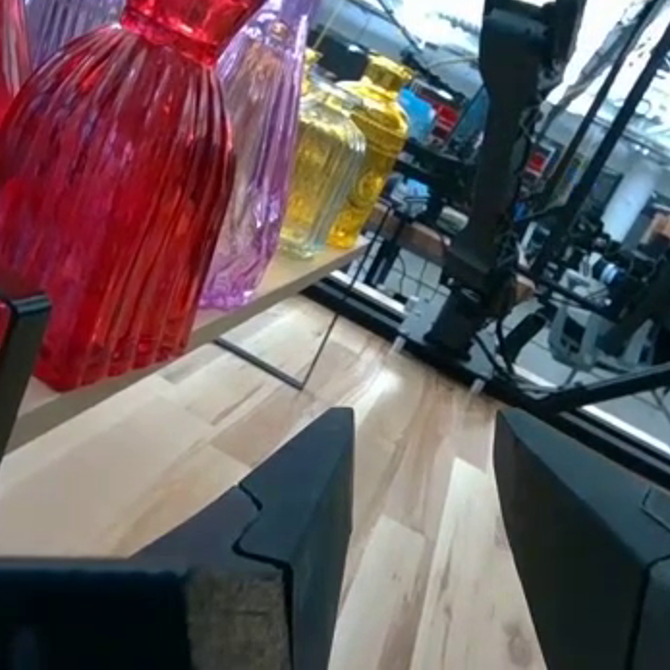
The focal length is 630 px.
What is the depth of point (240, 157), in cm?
23.2
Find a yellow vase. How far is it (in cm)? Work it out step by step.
Location: (379, 116)
Edges: (366, 220), (378, 57)
Apparent size = √((378 − 366)² + (220 − 57)²) = 163 px
Real size ≈ 10.6 cm
Distance from the camera = focal length × real size / apparent size = 630 × 10.6 / 163 = 41.0 cm
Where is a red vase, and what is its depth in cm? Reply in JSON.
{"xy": [105, 188], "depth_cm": 15.5}
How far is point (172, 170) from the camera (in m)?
0.163
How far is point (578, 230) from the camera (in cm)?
255.4
